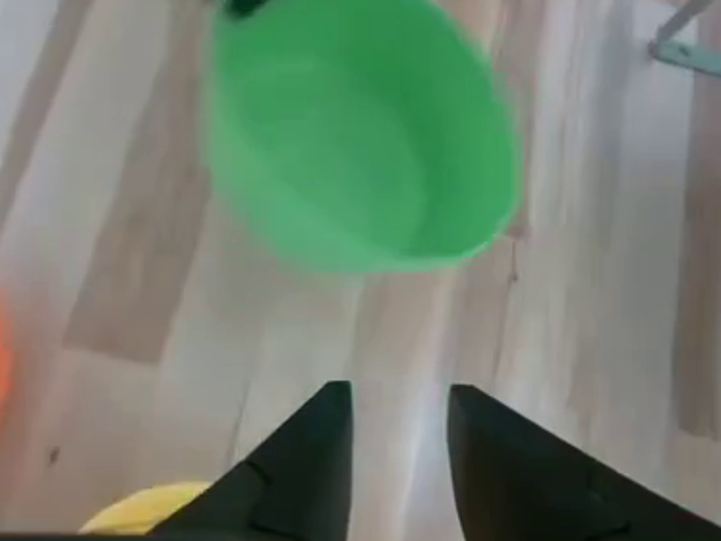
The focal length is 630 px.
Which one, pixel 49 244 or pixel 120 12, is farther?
pixel 120 12

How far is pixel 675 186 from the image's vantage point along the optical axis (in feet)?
1.251

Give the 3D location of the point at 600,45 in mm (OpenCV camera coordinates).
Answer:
(149, -140, 401)

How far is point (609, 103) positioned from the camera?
39.0 centimetres

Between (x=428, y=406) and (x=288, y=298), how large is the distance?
0.090 metres

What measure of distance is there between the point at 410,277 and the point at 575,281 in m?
0.094

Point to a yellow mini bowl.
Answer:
(155, 511)

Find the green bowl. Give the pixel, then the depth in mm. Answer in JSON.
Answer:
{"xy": [354, 113], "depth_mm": 284}

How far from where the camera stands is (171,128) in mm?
334

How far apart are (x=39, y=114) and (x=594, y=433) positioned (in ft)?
1.095

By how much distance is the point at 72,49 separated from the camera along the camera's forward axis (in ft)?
1.106

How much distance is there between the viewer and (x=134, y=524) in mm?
237

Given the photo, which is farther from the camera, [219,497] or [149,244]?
[149,244]

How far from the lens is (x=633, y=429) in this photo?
1.093ft

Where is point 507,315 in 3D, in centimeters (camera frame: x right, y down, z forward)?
(7.9, 2.5, 33.9)

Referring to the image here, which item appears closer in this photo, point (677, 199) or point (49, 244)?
point (49, 244)

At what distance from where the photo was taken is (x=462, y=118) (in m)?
0.275

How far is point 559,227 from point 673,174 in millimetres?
86

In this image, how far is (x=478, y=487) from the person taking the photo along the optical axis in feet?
0.287
